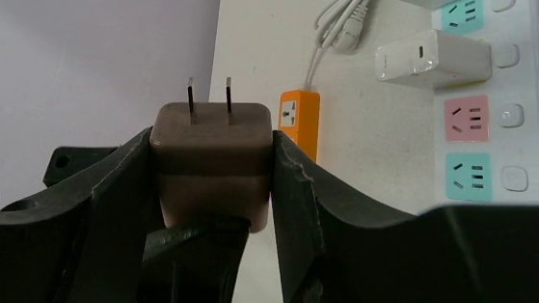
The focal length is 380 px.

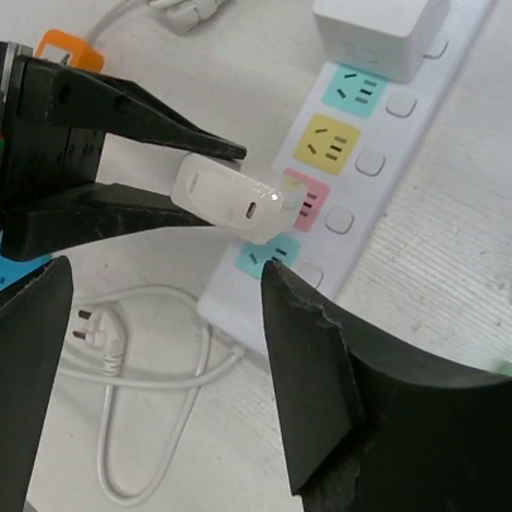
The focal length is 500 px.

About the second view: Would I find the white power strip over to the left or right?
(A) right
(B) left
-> A
